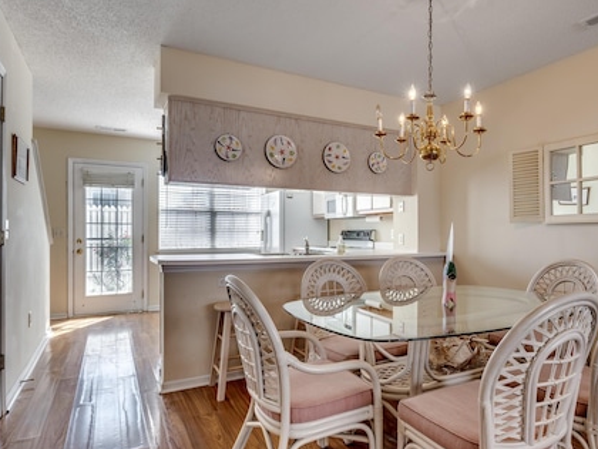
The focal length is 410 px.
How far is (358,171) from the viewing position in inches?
161

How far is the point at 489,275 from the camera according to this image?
12.4 feet

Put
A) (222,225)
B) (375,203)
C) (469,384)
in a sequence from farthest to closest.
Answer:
(222,225)
(375,203)
(469,384)

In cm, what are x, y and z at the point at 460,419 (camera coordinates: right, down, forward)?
(58, 70, 141)

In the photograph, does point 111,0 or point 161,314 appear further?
point 161,314

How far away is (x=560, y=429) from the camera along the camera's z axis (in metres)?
1.35

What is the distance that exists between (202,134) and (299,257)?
129cm

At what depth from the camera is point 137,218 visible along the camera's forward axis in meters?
6.28

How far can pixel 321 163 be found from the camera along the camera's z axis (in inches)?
154

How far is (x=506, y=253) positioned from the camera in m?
3.59

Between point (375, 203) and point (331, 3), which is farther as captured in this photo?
point (375, 203)

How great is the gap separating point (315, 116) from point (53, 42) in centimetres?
209

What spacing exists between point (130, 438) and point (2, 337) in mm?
1089

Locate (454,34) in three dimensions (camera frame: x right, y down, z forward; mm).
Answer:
(1123, -1355, 2817)

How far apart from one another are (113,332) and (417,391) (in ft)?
13.6

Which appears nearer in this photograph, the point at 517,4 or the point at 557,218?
the point at 517,4

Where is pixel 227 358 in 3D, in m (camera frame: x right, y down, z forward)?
(-0.50, 0.96, 3.01)

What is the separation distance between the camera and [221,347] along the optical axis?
324 cm

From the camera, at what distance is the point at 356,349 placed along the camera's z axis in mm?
2343

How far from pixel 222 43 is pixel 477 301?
2.60 m

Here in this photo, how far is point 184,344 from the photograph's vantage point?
3258 mm

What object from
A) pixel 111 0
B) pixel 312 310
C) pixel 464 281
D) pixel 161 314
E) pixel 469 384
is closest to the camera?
pixel 469 384

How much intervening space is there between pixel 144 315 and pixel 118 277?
2.38 ft
